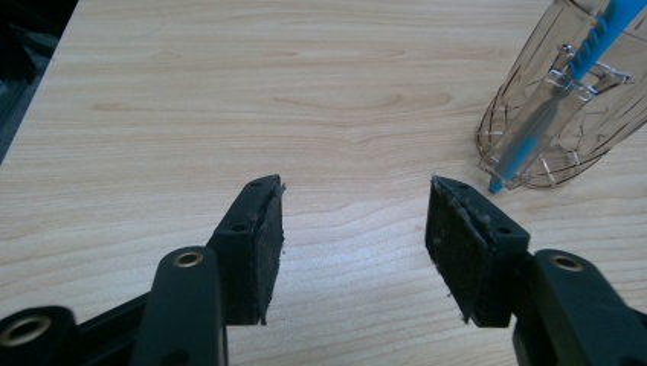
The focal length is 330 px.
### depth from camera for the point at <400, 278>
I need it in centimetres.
17.0

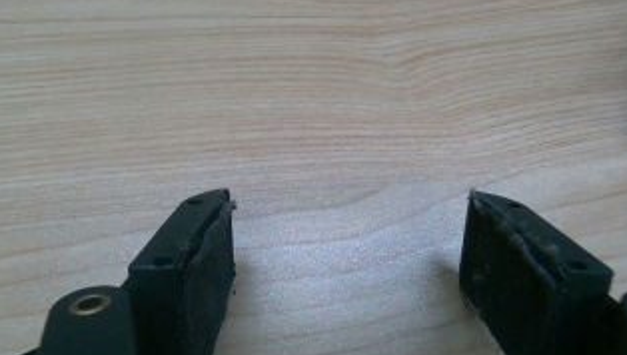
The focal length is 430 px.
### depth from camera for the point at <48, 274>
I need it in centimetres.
10.6

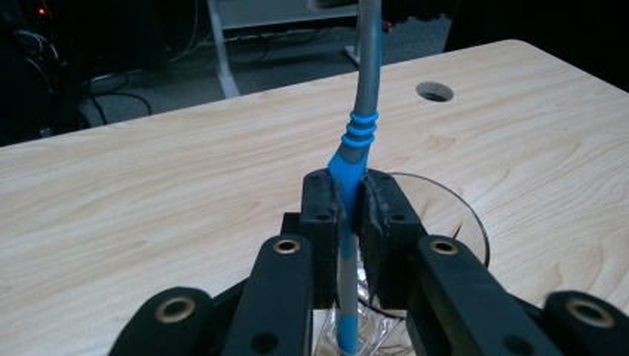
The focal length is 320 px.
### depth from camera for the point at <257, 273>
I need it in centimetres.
6.3

